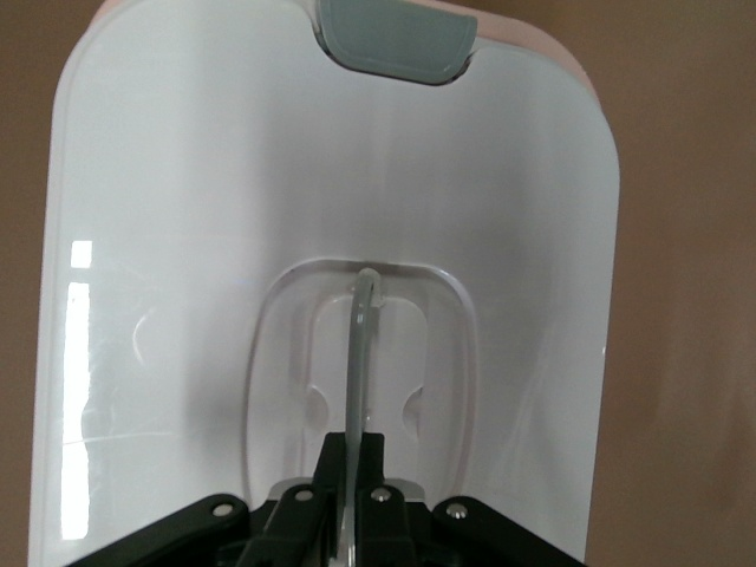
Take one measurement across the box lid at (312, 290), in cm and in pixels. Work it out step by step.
Actual size ≈ 23.3 cm
Edges: (43, 278), (608, 304)
Apparent size = √((608 − 43)² + (304 − 278)²) = 566 px
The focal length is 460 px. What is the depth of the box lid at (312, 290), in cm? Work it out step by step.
Distance from the camera = focal length × actual size / apparent size = 460 × 23.3 / 566 = 18.9 cm
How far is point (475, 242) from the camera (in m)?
0.208
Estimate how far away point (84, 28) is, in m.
0.279
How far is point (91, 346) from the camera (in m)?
0.172
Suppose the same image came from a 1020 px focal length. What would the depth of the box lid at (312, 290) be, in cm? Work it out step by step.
Distance from the camera = focal length × actual size / apparent size = 1020 × 23.3 / 566 = 42.0 cm
